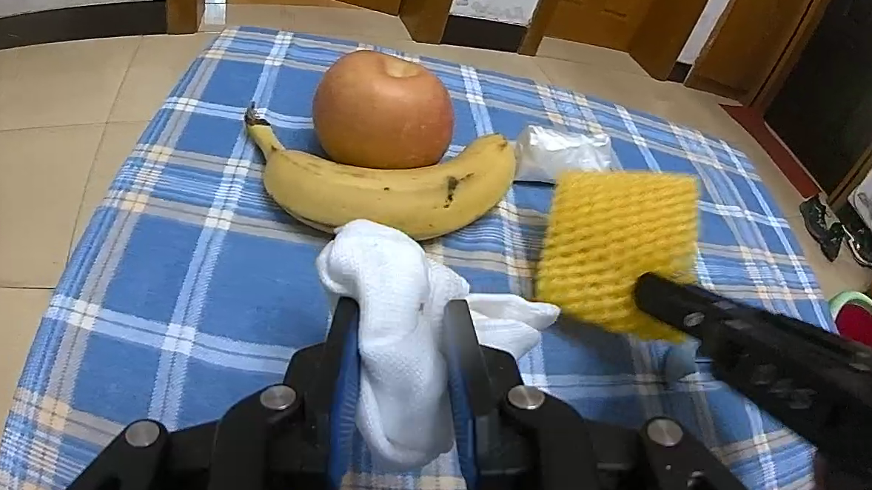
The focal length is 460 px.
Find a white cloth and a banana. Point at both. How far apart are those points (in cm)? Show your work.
White cloth: at (374, 265), depth ≈ 11.1 cm
Banana: at (428, 201), depth ≈ 20.5 cm
Offset across the image ≈ 2.2 cm
Depth offset = 20.5 - 11.1 = 9.4 cm
Distance = √(offset across the image² + depth offset²) = √(2.2² + 9.4²) = 9.7 cm
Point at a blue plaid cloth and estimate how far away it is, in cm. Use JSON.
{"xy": [185, 298], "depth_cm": 17.4}
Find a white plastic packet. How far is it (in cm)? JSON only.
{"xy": [547, 151], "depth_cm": 26.4}
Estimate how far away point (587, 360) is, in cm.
19.7
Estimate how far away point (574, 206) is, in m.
0.208
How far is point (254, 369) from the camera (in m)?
0.161
